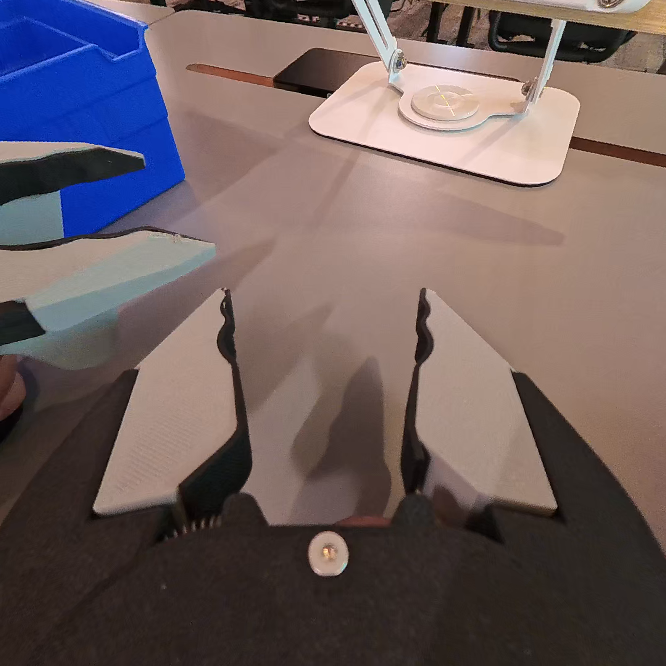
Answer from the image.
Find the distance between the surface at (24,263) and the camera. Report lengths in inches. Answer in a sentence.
The surface at (24,263) appears at a camera distance of 3.9 in.
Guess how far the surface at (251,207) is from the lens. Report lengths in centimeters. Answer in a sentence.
In camera coordinates, the surface at (251,207) has a depth of 26.0 cm.
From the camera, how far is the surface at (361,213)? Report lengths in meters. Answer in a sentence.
Measured from the camera, the surface at (361,213) is 0.253 m away.
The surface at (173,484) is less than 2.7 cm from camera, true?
no
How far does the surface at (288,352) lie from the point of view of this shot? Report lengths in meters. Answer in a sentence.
The surface at (288,352) appears at a camera distance of 0.194 m.
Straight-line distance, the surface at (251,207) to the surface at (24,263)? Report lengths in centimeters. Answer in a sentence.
From the surface at (251,207) to the surface at (24,263) it is 18.2 cm.
